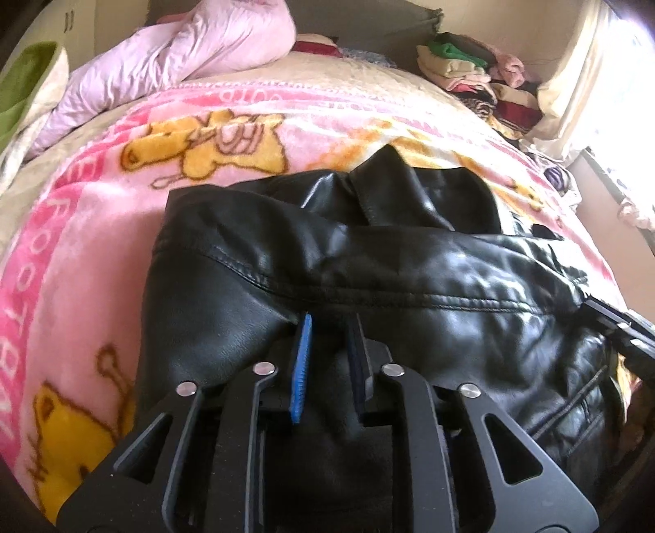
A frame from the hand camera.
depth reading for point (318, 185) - 181 millimetres.
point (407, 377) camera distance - 73 millimetres.
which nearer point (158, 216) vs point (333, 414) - Point (333, 414).
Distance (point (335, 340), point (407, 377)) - 45 millimetres.
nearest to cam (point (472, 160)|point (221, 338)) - Point (221, 338).
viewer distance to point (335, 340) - 112 millimetres.
